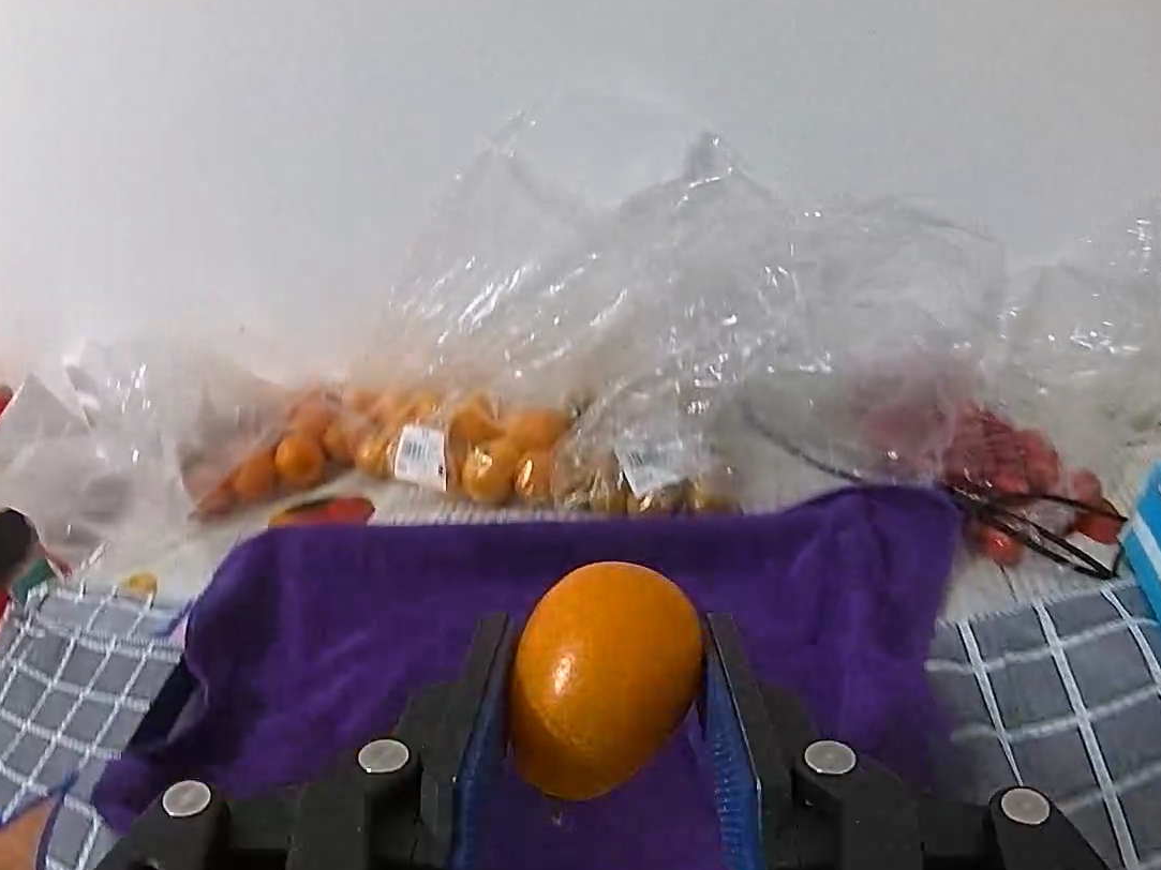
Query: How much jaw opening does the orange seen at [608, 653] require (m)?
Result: 0.030 m
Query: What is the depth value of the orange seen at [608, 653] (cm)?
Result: 9.9 cm
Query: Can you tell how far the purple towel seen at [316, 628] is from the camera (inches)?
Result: 12.9 in
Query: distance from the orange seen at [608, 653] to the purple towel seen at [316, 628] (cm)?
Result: 28.5 cm
